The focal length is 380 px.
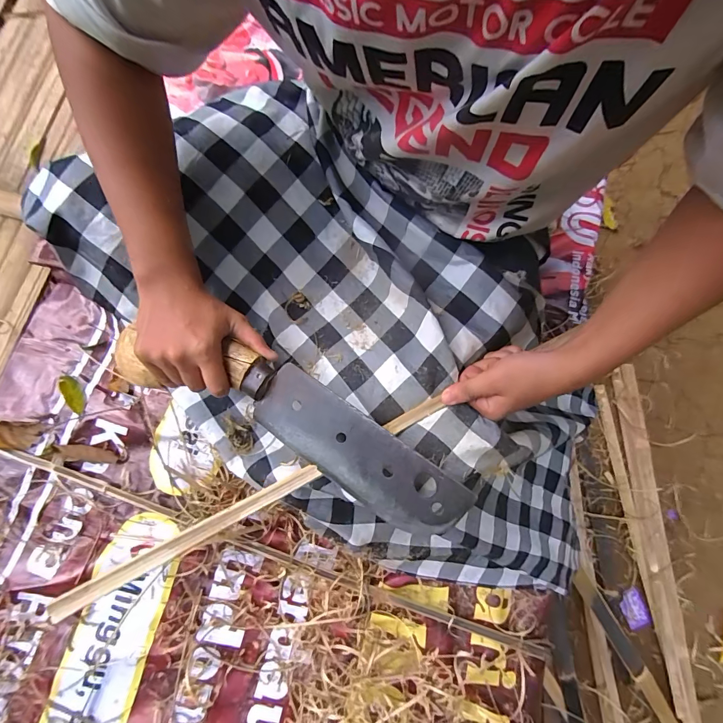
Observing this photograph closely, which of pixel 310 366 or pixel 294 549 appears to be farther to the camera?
pixel 294 549

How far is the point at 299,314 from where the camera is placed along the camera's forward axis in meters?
0.452

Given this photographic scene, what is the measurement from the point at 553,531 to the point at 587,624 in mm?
608

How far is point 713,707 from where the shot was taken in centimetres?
88.2

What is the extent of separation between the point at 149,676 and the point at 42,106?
0.884 meters

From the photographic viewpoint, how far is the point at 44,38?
0.666 meters

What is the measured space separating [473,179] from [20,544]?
711mm

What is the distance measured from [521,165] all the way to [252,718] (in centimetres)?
68.4

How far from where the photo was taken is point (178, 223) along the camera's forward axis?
14.05 inches

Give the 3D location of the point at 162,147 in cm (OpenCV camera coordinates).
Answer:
(-17.9, -19.4, 34.6)

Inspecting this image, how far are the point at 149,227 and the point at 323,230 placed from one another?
18.7cm

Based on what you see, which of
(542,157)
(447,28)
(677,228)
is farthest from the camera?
(677,228)

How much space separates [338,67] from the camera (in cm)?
27.9

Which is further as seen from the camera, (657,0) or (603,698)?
(603,698)

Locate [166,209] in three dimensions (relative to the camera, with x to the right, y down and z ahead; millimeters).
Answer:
(-177, -138, 348)

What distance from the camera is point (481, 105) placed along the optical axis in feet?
0.789

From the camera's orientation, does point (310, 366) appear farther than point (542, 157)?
Yes

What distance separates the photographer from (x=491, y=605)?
0.525 m

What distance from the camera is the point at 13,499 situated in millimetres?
514

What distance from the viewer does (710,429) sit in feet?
3.457

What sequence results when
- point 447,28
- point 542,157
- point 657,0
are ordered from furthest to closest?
point 542,157
point 447,28
point 657,0

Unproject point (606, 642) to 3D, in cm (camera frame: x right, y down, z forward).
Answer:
(56.4, 64.7, 88.3)

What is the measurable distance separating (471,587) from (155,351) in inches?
19.91
